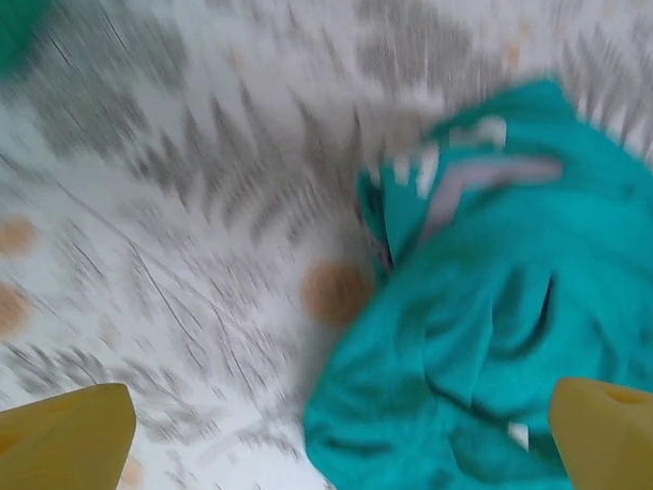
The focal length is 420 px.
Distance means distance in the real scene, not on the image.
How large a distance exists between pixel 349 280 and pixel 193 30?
0.603 feet

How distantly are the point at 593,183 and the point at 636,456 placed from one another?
17.6cm

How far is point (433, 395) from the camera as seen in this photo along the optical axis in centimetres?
19.8

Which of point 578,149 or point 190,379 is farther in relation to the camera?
point 578,149

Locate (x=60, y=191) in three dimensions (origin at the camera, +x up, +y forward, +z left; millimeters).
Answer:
(29, 227, 145)

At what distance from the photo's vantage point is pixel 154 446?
0.693ft

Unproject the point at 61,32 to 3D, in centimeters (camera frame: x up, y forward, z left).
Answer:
(12.4, 24.5, 15.5)

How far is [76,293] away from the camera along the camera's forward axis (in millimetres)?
219

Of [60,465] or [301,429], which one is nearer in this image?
[60,465]

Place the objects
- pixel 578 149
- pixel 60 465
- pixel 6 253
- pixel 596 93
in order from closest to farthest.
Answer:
pixel 60 465
pixel 6 253
pixel 578 149
pixel 596 93

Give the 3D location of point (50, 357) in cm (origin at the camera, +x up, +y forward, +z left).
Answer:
(-5.7, 21.0, 13.9)

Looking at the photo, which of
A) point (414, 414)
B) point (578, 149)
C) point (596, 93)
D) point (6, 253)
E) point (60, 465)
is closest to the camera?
point (60, 465)

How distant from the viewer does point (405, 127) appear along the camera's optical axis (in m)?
0.279

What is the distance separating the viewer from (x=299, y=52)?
0.274m

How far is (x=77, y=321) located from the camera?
0.709 ft

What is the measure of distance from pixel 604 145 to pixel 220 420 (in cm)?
29.1

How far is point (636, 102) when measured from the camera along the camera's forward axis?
1.071 feet

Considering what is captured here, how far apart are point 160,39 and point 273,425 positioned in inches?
9.36

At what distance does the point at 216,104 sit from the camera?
0.837ft

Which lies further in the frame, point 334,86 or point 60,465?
point 334,86

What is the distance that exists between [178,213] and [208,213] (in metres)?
0.016

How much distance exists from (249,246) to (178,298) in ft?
0.158

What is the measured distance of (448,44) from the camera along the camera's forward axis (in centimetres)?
30.0
